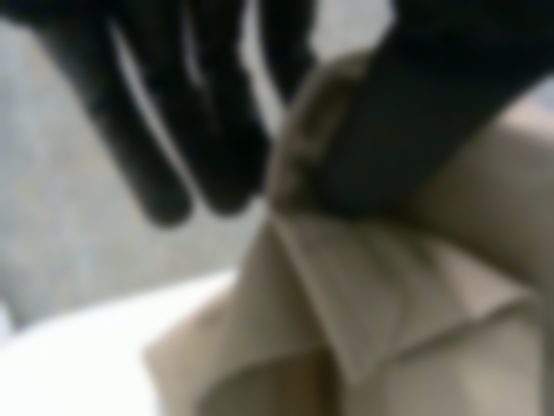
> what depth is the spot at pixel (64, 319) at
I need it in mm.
664
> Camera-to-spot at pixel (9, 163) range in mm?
629
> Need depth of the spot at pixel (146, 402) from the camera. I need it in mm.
398
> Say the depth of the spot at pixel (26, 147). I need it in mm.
630
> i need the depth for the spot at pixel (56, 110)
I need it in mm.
629
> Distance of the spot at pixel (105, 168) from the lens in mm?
657
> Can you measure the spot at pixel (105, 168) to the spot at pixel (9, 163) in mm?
149
